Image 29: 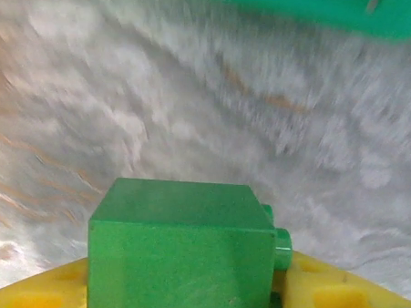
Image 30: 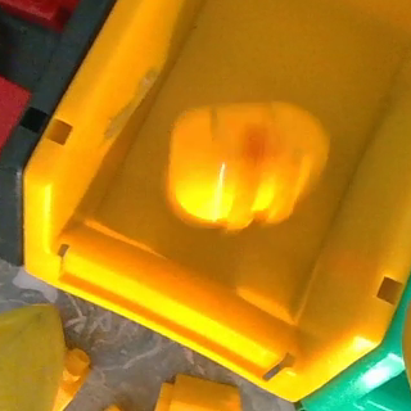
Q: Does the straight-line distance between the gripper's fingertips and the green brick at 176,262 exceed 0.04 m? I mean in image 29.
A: No
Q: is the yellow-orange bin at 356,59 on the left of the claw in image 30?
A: No
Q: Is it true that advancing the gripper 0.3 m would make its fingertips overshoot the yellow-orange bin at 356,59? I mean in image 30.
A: Yes
